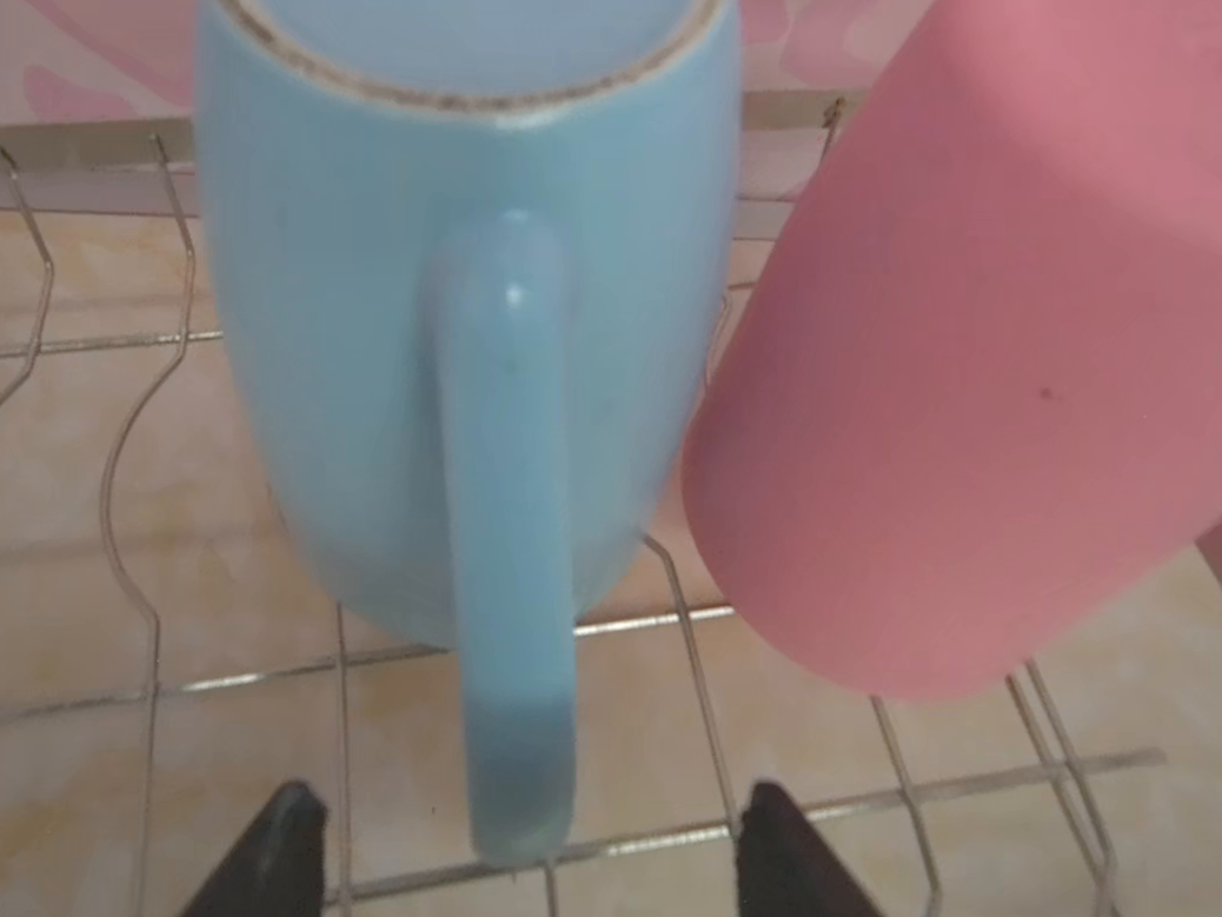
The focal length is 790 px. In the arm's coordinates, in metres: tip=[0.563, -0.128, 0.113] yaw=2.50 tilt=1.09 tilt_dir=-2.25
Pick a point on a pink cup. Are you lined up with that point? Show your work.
Pink cup: pixel (1153, 193)
Where the gripper would land if it went straight down: (511, 841)
Gap right in the image ≈ 0.061 m
Gap up in the image ≈ 0.047 m
Image right, in the arm's axes = (cos(yaw), sin(yaw)) = (cos(2.50), sin(2.50)) = (-0.801, 0.598)
Image up, in the arm's axes = (-sin(yaw), cos(yaw)) = (-0.598, -0.801)
Move = gap right × image right + gap up × image up = 0.061 × (-0.801, 0.598) + 0.047 × (-0.598, -0.801) = (-0.077, -0.001) m
Goal = tip + move = (0.563, -0.128) + (-0.077, -0.001) = (0.486, -0.129) m
Length of the move = √((-0.077)² + (-0.001)²) = 0.077 m
Lined up (within 0.02 m)? 0.077 ≥ 0.02, so no
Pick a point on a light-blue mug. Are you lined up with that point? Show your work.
Light-blue mug: pixel (470, 115)
Where the gripper would land if it went straight down: (511, 841)
Gap right in the image ≈ -0.009 m
Gap up in the image ≈ 0.049 m
Image right, in the arm's axes = (cos(yaw), sin(yaw)) = (cos(2.50), sin(2.50)) = (-0.801, 0.598)
Image up, in the arm's axes = (-sin(yaw), cos(yaw)) = (-0.598, -0.801)
Move = gap right × image right + gap up × image up = -0.009 × (-0.801, 0.598) + 0.049 × (-0.598, -0.801) = (-0.022, -0.045) m
Goal = tip + move = (0.563, -0.128) + (-0.022, -0.045) = (0.541, -0.173) m
Length of the move = √((-0.022)² + (-0.045)²) = 0.050 m
Lined up (within 0.02 m)? 0.050 ≥ 0.02, so no
